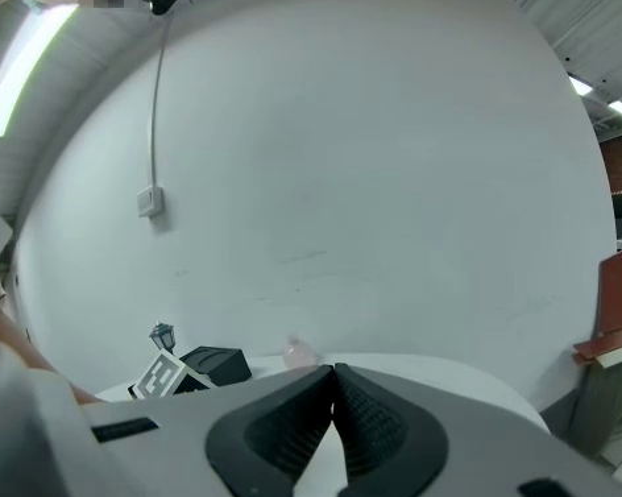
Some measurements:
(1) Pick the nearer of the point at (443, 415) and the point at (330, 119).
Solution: point at (443, 415)
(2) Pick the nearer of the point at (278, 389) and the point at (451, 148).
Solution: point at (278, 389)
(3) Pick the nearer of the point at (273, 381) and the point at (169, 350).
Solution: point at (273, 381)
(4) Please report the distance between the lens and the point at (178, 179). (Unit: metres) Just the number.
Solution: 0.609
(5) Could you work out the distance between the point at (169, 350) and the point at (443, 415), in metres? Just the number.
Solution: 0.718
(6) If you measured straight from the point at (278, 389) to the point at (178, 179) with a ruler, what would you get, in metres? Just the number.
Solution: 0.747
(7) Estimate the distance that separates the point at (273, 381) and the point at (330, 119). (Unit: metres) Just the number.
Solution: 0.617
